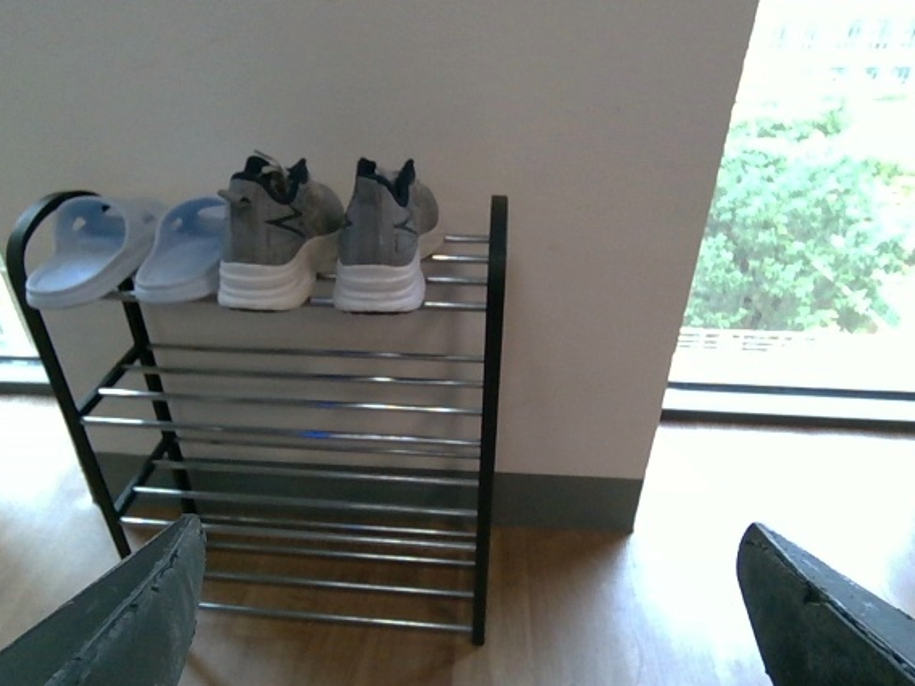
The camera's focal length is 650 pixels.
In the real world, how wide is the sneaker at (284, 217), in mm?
~97 millimeters
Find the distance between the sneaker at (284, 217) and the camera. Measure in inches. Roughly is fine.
~23 inches
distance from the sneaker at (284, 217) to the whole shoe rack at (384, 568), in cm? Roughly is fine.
~57 centimeters
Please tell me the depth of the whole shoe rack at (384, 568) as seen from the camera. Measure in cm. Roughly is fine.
~96 centimeters
